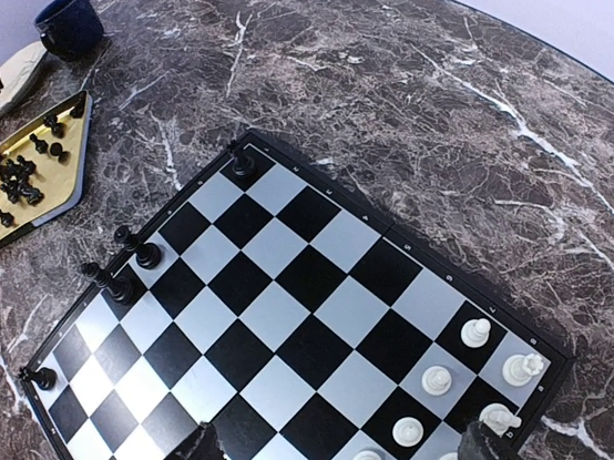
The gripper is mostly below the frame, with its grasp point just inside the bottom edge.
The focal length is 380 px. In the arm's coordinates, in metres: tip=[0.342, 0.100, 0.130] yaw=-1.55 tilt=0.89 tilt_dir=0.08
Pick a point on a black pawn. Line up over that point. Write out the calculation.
Black pawn: at (146, 252)
Where the gripper would land: (357, 433)
Error right in the picture ≈ -0.141 m
Error up in the picture ≈ 0.109 m
Picture right, in the arm's axes = (cos(yaw), sin(yaw)) = (cos(-1.55), sin(-1.55)) = (0.021, -1.000)
Picture up, in the arm's axes = (-sin(yaw), cos(yaw)) = (1.000, 0.021)
Move = error right × picture right + error up × picture up = -0.141 × (0.021, -1.000) + 0.109 × (1.000, 0.021) = (0.106, 0.143) m
New position = tip + move = (0.342, 0.100) + (0.106, 0.143) = (0.448, 0.243) m
Distance to move = √(0.106² + 0.143²) = 0.178 m
Lined up already (within 0.02 m)? 0.178 ≥ 0.02, so no
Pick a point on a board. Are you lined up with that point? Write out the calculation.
Board: at (292, 317)
Where the gripper would land: (357, 433)
Error right in the picture ≈ -0.037 m
Error up in the picture ≈ 0.066 m
Picture right, in the arm's axes = (cos(yaw), sin(yaw)) = (cos(-1.55), sin(-1.55)) = (0.021, -1.000)
Picture up, in the arm's axes = (-sin(yaw), cos(yaw)) = (1.000, 0.021)
Move = error right × picture right + error up × picture up = -0.037 × (0.021, -1.000) + 0.066 × (1.000, 0.021) = (0.065, 0.038) m
New position = tip + move = (0.342, 0.100) + (0.065, 0.038) = (0.407, 0.138) m
Distance to move = √(0.065² + 0.038²) = 0.075 m
Lined up (within 0.02 m)? 0.075 ≥ 0.02, so no
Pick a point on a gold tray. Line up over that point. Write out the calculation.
Gold tray: at (60, 180)
Where the gripper would land: (357, 433)
Error right in the picture ≈ -0.300 m
Error up in the picture ≈ 0.209 m
Picture right, in the arm's axes = (cos(yaw), sin(yaw)) = (cos(-1.55), sin(-1.55)) = (0.021, -1.000)
Picture up, in the arm's axes = (-sin(yaw), cos(yaw)) = (1.000, 0.021)
Move = error right × picture right + error up × picture up = -0.300 × (0.021, -1.000) + 0.209 × (1.000, 0.021) = (0.203, 0.304) m
New position = tip + move = (0.342, 0.100) + (0.203, 0.304) = (0.545, 0.404) m
Distance to move = √(0.203² + 0.304²) = 0.366 m
Lined up already (within 0.02 m)? 0.366 ≥ 0.02, so no
